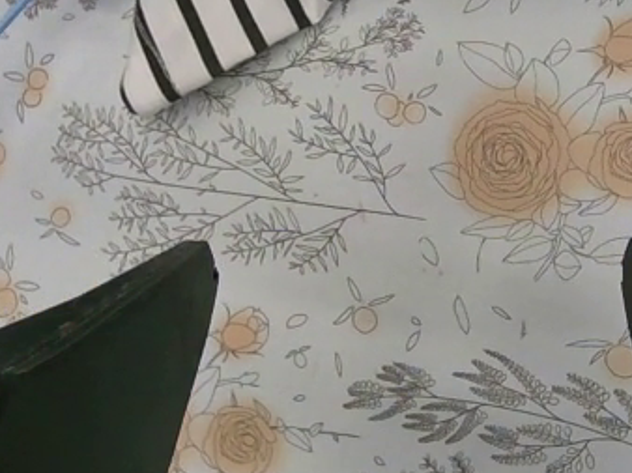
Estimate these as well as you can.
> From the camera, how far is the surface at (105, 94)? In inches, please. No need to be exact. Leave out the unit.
12
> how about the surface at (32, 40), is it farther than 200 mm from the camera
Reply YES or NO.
YES.
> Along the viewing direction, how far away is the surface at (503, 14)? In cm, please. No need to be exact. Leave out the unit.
25
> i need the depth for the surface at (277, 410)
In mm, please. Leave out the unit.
276
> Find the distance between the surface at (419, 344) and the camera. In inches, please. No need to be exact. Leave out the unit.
10
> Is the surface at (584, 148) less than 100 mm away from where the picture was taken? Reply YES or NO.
NO.
